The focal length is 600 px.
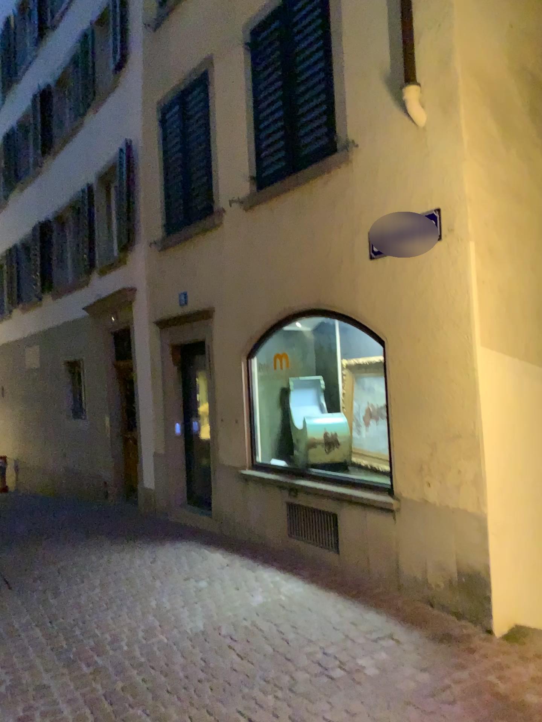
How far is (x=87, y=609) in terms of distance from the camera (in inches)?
175

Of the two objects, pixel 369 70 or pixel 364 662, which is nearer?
pixel 364 662

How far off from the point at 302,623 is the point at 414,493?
1.13 m

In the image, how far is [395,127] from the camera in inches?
165

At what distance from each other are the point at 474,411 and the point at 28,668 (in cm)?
308

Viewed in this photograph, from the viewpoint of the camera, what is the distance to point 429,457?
3.94 m

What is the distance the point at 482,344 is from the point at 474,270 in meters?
0.49

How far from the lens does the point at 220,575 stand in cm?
495

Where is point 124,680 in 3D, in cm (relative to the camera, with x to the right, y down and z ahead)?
(-80, 180, 329)

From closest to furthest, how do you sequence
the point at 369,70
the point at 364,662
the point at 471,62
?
the point at 364,662
the point at 471,62
the point at 369,70

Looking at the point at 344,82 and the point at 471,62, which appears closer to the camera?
the point at 471,62

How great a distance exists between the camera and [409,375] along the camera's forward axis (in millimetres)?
4105

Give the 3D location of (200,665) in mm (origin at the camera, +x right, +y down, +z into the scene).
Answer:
(-391, 1763, 3371)

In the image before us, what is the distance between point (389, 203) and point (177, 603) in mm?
3271

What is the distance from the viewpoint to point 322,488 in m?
4.83

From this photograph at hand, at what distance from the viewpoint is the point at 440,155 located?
12.6 feet

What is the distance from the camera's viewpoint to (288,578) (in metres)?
4.77

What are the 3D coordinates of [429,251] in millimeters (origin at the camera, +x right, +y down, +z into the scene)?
(1045, -671, 3924)

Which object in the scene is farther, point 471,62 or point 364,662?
point 471,62

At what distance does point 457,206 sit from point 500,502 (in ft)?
6.04

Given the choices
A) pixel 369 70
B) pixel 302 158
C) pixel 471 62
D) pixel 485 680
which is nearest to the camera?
pixel 485 680

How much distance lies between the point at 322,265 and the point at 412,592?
2521 millimetres

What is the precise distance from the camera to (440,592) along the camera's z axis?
3.83 m
